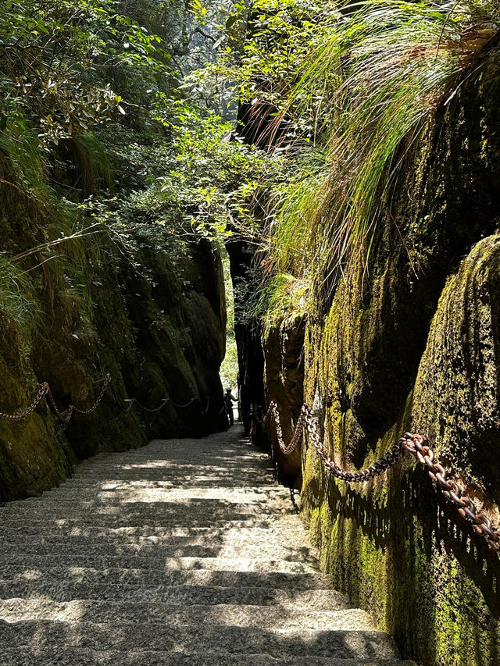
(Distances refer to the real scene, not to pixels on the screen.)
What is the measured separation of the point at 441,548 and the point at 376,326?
1103 millimetres

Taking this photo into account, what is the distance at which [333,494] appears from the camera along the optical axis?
3.40 metres

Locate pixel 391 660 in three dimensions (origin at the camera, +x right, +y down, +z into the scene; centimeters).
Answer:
(57, 131, 206)

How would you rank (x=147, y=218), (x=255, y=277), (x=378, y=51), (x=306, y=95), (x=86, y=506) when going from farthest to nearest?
(x=147, y=218) → (x=255, y=277) → (x=86, y=506) → (x=306, y=95) → (x=378, y=51)

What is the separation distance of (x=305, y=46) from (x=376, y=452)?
13.2 ft

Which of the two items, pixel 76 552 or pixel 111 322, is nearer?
pixel 76 552

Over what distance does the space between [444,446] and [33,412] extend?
15.7 ft

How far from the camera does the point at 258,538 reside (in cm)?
403

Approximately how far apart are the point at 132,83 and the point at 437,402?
11477mm

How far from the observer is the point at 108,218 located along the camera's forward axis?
8.05 metres

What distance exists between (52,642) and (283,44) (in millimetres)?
5740

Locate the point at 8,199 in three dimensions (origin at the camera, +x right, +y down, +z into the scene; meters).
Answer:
(-2.94, -1.63, 6.28)

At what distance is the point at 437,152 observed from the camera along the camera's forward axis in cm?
212

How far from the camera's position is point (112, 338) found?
10305mm

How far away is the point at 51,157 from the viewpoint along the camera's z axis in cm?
907

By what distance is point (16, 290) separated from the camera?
579cm

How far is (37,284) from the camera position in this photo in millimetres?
6449

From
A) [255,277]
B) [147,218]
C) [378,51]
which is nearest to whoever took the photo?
[378,51]

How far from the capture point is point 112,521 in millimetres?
4305

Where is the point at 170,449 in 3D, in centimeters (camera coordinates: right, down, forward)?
(-164, 241, 1066)

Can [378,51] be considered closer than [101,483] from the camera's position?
Yes

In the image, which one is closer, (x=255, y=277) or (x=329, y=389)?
(x=329, y=389)

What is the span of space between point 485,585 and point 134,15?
1530 cm
